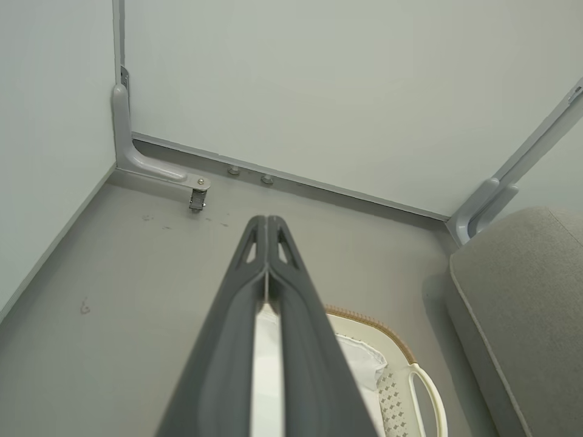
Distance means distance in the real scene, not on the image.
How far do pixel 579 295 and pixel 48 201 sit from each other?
0.782 metres

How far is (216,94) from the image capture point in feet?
2.088

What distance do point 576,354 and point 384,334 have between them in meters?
0.258

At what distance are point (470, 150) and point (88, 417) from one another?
36.59 inches

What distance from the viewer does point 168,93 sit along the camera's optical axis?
62.7 centimetres

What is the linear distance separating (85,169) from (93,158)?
1.22 inches

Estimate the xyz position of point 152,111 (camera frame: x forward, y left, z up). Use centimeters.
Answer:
(65.3, 32.6, 25.3)

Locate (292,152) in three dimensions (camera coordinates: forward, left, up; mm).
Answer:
(749, -2, 168)

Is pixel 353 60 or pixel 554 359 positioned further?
pixel 353 60

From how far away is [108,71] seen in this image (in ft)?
1.496

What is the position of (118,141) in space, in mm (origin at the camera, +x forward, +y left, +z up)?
(554, 349, 157)

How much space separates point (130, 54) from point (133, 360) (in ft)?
1.921

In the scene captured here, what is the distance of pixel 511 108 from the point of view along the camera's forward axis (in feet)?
2.286

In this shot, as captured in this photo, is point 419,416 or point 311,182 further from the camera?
point 311,182

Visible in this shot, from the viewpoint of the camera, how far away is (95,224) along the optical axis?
567 mm

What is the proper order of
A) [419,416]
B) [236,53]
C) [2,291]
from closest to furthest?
1. [2,291]
2. [419,416]
3. [236,53]

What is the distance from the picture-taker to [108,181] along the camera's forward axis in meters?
0.654

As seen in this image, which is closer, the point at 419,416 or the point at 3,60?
the point at 3,60

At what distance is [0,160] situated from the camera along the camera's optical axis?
0.274 m

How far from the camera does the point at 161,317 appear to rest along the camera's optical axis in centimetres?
49.6

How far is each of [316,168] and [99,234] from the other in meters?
0.533

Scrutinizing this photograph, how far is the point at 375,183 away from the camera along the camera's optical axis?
82.9cm

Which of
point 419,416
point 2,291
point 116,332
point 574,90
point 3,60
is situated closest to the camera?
point 3,60
